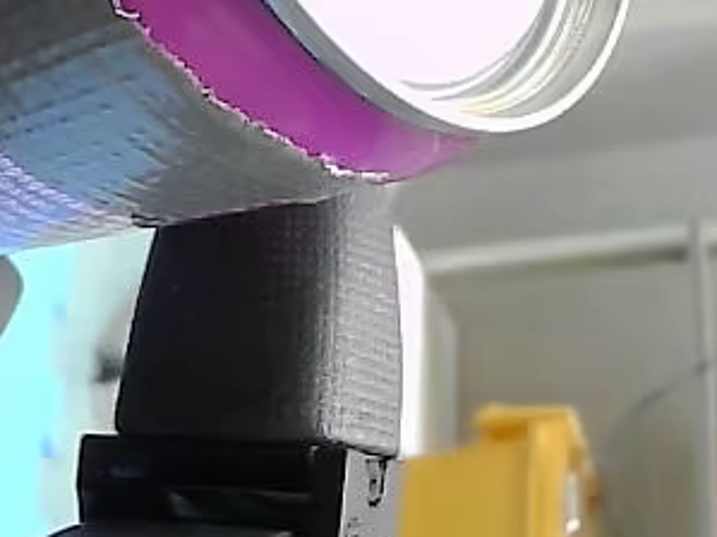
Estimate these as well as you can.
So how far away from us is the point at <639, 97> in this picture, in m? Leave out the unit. 1.81
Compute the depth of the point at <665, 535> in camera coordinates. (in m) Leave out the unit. 1.67
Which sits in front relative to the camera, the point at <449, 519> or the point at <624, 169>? point at <449, 519>
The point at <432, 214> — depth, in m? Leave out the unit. 1.92
